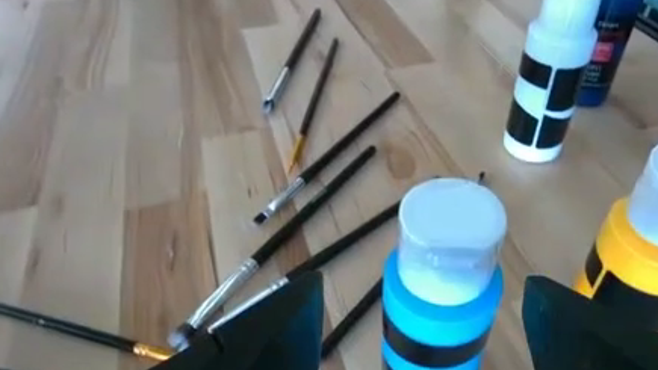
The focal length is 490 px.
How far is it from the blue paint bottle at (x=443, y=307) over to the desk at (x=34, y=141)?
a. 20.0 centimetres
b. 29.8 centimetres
b
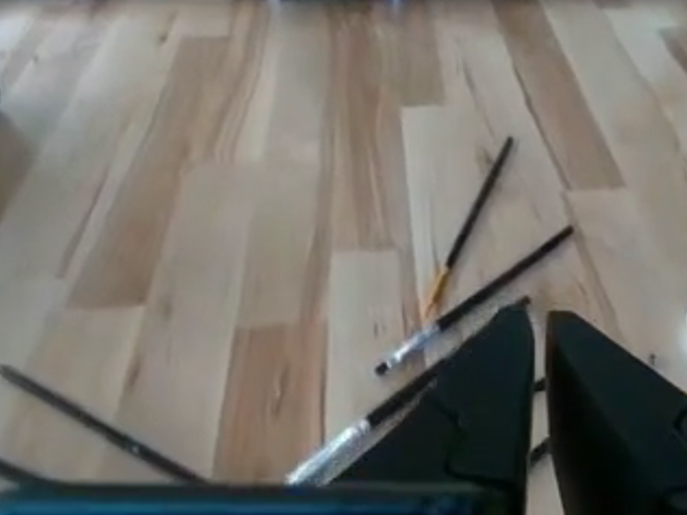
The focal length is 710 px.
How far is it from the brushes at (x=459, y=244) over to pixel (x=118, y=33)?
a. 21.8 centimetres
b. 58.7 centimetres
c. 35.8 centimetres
c
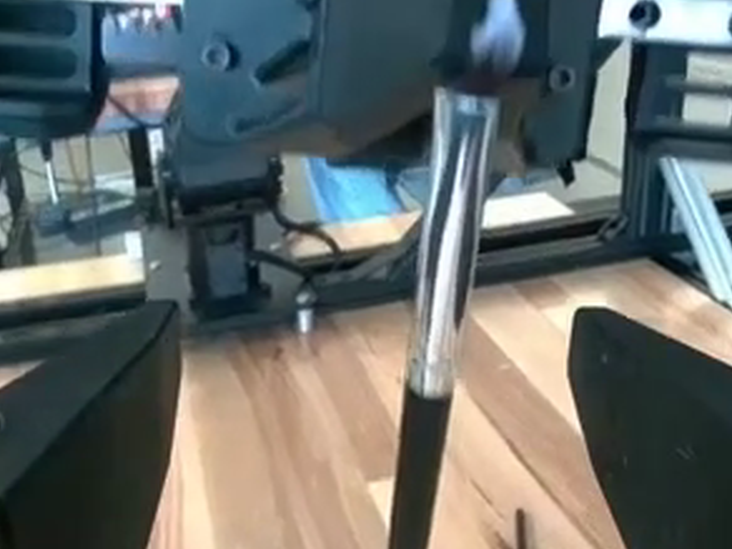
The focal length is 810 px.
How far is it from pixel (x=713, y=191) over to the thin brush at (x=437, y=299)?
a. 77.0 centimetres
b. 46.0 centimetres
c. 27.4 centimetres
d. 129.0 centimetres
a
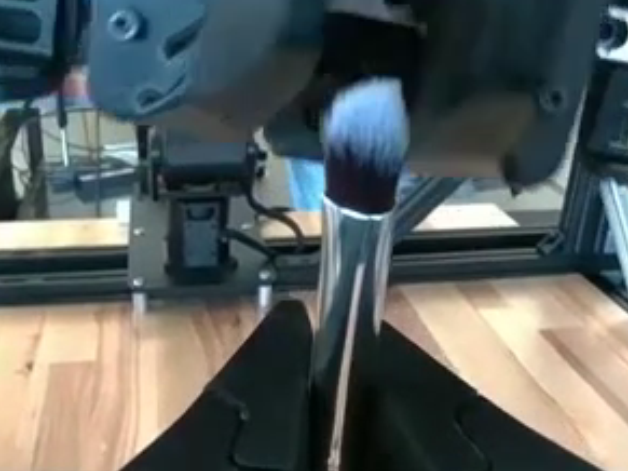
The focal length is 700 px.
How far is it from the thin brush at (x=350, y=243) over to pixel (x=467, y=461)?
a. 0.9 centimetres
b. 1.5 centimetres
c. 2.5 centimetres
c
